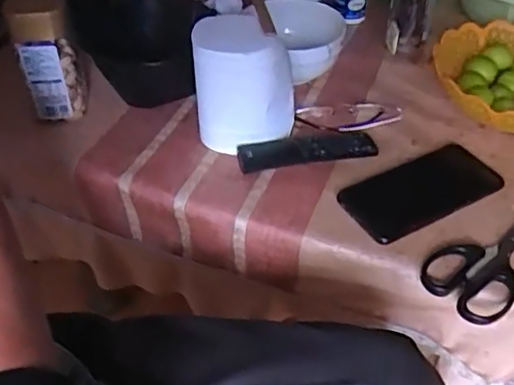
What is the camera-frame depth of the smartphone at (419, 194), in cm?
59.6
